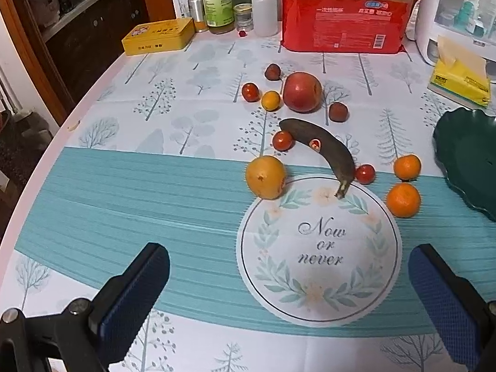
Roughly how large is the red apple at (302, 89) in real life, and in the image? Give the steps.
Real size ≈ 6.7 cm
Edge pixels: (302, 72), (302, 112)
Apparent size = 112 - 72 = 40 px
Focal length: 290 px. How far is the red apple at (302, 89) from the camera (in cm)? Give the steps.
Depth = focal length × real size / apparent size = 290 × 6.7 / 40 = 48.6 cm
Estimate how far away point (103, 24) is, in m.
1.319
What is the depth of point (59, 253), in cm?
31.4
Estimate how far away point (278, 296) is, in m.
0.298
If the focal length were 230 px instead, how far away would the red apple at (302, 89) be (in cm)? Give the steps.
Depth = focal length × real size / apparent size = 230 × 6.7 / 40 = 38.5 cm
